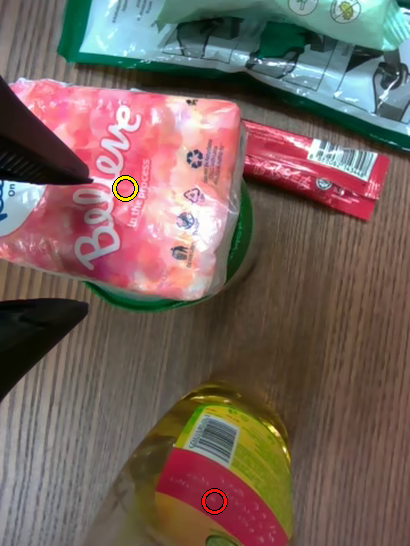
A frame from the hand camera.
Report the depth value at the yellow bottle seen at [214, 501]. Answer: About 4.3 inches.
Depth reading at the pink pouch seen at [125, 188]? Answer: About 3.7 inches.
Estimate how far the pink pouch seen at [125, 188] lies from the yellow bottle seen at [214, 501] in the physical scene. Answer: About 3.6 inches.
